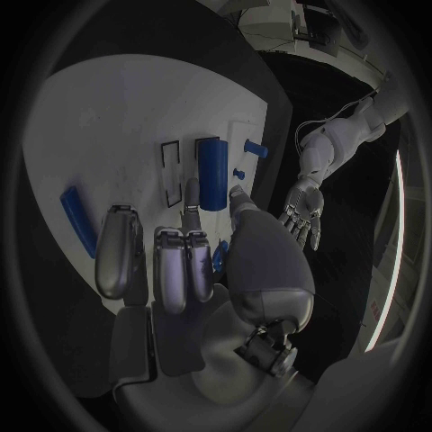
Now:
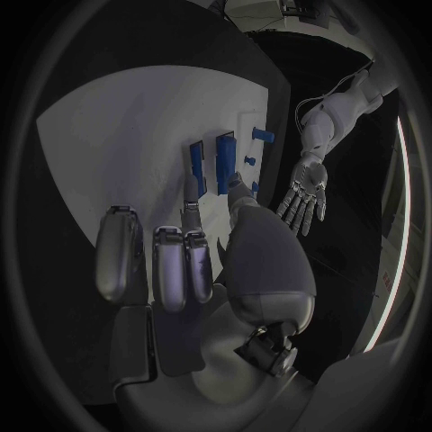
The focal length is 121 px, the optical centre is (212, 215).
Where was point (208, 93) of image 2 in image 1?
[194, 91]
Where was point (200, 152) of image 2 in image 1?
[174, 154]
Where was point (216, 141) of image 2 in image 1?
[195, 145]
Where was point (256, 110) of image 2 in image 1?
[252, 122]
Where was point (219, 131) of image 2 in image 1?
[201, 135]
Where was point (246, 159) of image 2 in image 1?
[235, 172]
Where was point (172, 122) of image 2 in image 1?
[146, 116]
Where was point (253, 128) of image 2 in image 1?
[246, 140]
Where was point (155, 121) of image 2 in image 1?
[126, 112]
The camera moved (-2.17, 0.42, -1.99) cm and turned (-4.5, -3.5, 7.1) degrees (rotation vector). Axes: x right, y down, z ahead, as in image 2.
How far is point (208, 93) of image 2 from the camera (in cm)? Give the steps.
Same point in image 1: (194, 91)
Lens distortion: too large to triangulate
Estimated depth ≈ 11.6 cm
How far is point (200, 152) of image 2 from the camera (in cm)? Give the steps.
Same point in image 1: (174, 154)
Lens distortion: too large to triangulate
Estimated depth ≈ 12.6 cm
